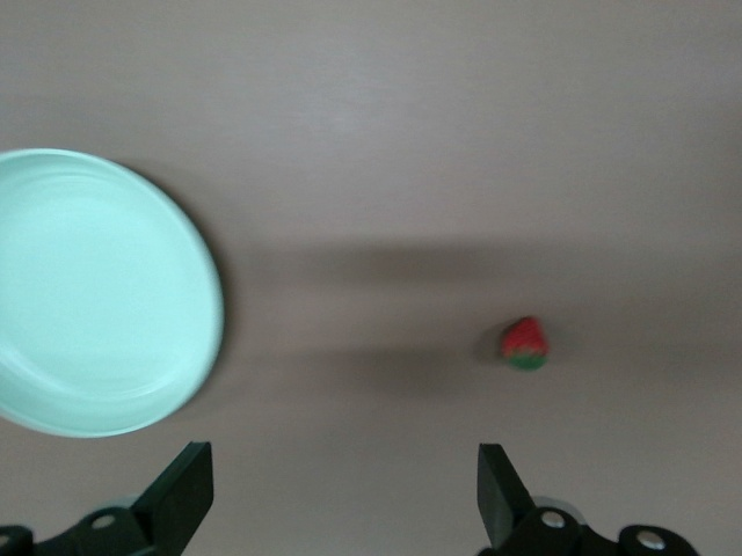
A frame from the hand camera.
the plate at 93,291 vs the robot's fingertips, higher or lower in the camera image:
Higher
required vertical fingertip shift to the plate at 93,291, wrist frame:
Up by 4.3 centimeters
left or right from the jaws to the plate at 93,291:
Left
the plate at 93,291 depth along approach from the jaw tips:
15.8 centimeters
